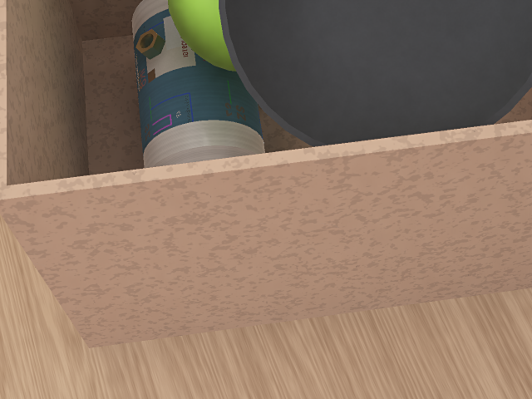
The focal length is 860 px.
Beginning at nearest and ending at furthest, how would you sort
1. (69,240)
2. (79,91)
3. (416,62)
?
(69,240) < (416,62) < (79,91)

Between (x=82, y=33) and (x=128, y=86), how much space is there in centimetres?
4.6

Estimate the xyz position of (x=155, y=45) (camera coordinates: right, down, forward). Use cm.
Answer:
(-5.7, -8.0, 44.4)

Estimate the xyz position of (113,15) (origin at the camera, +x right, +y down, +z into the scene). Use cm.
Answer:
(-9.1, -11.0, 51.2)

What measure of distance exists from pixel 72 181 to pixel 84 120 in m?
0.208

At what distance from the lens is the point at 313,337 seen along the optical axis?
0.446 m

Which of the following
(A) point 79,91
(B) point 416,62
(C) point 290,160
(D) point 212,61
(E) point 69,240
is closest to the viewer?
(C) point 290,160

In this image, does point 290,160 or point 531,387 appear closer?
point 290,160

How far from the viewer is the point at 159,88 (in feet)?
1.452

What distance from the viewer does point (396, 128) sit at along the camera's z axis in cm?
36.8

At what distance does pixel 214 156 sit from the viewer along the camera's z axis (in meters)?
0.421

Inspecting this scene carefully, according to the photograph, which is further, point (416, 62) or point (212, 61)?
point (212, 61)

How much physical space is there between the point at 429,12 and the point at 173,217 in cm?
14.6

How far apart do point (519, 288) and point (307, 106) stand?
166 millimetres

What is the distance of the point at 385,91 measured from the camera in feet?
1.239

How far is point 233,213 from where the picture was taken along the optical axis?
327mm

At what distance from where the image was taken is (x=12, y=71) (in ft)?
1.068

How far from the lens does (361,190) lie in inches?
12.78

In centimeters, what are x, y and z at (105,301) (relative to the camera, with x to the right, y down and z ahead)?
(-7.2, 4.6, 38.9)

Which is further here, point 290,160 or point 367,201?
point 367,201

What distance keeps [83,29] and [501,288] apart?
0.938 feet

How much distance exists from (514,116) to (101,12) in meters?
0.250

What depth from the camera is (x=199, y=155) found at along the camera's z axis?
42.1cm
